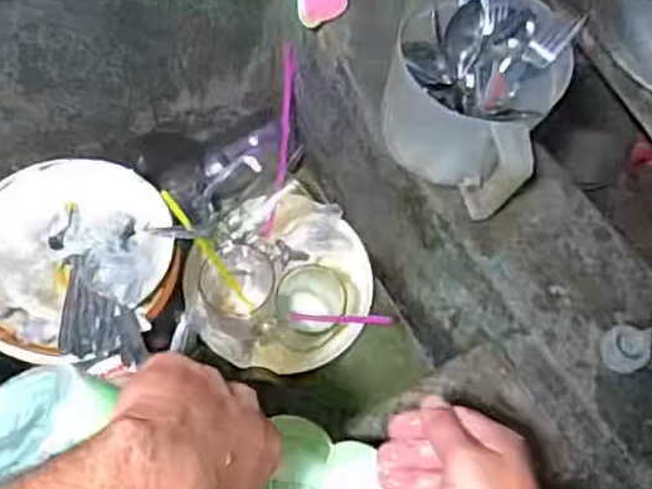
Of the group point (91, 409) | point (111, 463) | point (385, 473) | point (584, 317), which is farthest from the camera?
point (584, 317)

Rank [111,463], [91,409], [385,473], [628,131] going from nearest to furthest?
[111,463] < [91,409] < [385,473] < [628,131]

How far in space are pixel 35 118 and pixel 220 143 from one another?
27.0 cm

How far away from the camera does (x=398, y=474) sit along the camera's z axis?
0.56 m

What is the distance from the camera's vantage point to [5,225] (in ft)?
2.57

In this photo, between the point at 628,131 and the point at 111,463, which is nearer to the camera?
the point at 111,463

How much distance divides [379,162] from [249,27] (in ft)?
0.71

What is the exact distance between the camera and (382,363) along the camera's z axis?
3.070 feet

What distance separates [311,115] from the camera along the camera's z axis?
89.4 cm

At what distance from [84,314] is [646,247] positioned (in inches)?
44.71

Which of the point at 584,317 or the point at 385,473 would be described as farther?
the point at 584,317

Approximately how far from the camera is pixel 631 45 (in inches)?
45.37

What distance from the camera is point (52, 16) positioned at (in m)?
0.66

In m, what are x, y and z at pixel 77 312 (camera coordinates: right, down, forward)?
(-0.239, 0.063, 0.734)

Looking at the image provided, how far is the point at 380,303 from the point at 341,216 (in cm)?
11.7

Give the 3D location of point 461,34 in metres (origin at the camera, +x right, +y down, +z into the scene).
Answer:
(0.117, -0.184, 0.664)

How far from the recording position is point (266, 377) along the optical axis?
2.789ft

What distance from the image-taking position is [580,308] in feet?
2.31

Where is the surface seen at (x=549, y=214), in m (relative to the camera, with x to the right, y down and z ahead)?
(0.206, -0.031, 0.733)

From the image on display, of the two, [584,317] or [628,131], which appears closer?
[584,317]

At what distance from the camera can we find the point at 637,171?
58.60 inches

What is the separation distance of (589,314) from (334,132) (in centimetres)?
32.5

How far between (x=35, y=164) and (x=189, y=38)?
215 mm
